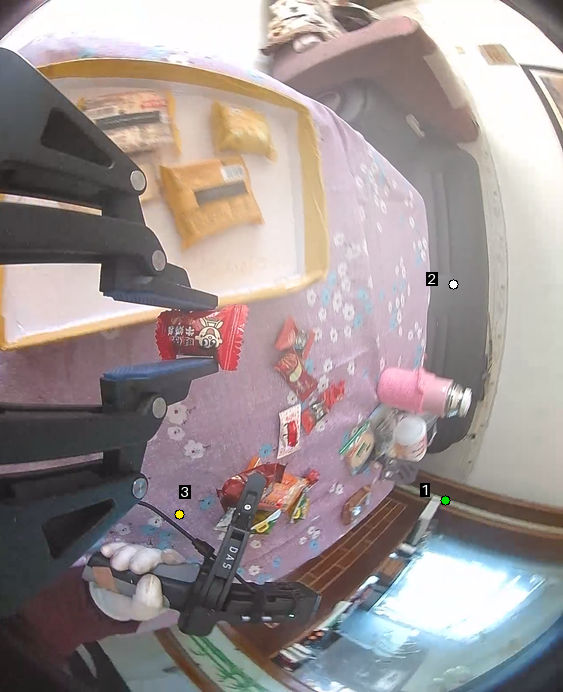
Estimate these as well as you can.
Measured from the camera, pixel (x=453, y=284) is 120.4 cm away.
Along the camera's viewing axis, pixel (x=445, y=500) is 116.6 cm out.
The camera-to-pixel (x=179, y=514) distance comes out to 24.6 cm.
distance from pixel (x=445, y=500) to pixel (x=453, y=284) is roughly 130.1 cm
